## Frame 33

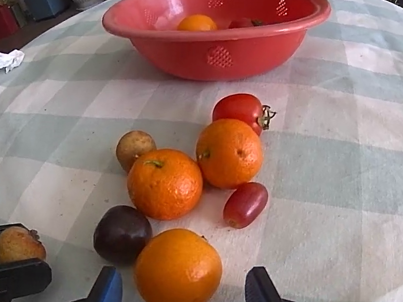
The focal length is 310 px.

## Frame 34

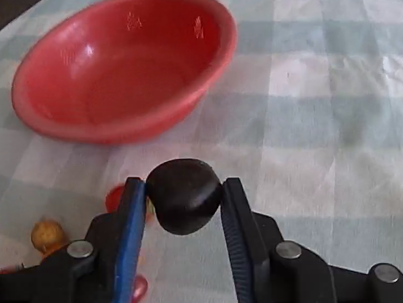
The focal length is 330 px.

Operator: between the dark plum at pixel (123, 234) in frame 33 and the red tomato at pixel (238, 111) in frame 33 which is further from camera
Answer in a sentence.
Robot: I think the red tomato.
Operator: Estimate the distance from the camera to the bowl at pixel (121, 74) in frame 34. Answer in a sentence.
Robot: I'd estimate 33 cm.
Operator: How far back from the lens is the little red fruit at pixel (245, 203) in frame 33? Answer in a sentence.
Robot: It's roughly 15 cm from the lens.
